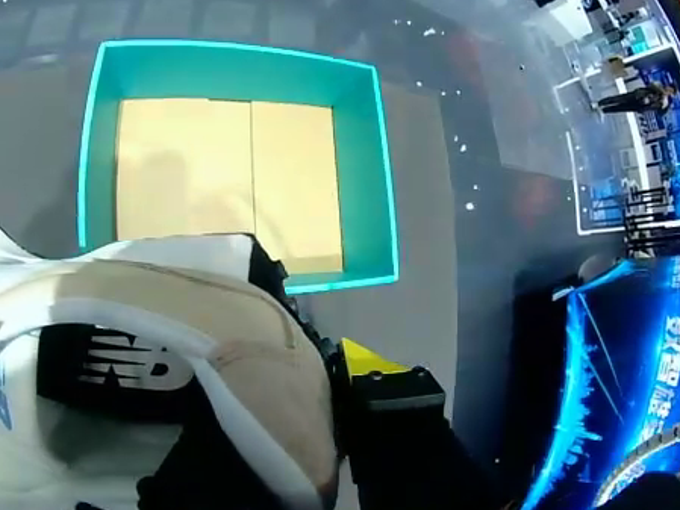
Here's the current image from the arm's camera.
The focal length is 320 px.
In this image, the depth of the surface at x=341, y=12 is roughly 57.2 cm.
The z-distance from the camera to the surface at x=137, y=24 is 35.8 cm.
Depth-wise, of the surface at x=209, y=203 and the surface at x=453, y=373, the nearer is the surface at x=209, y=203.
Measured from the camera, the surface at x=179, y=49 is 28.8 cm away.
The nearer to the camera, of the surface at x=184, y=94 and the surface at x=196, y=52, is the surface at x=196, y=52.
